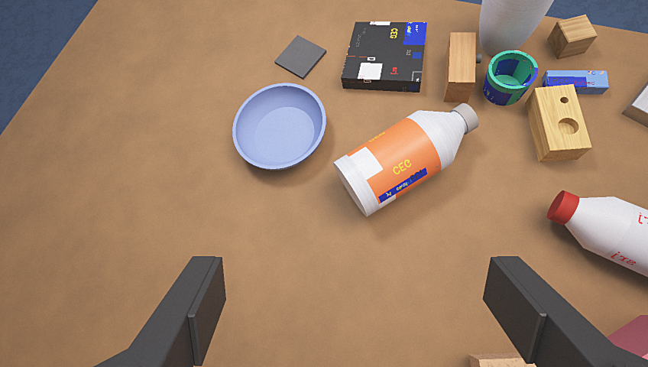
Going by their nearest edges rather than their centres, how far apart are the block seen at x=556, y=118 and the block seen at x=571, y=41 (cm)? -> 5.3 centimetres.
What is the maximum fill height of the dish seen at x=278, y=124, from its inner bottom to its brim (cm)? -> 2.5 centimetres.
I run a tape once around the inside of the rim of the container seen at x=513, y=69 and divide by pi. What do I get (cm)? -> 4.2 centimetres.
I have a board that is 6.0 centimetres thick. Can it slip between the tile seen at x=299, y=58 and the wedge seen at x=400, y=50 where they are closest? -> No.
